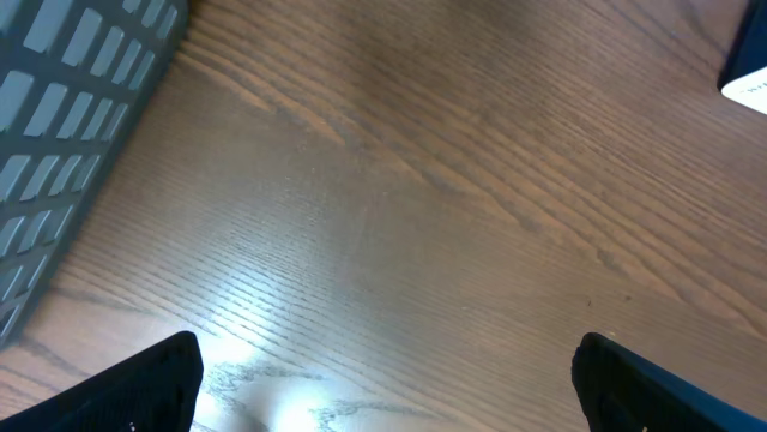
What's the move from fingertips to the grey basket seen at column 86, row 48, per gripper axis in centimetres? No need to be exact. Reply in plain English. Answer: The fingertips need to go 14 centimeters left, 6 centimeters up and 13 centimeters forward.
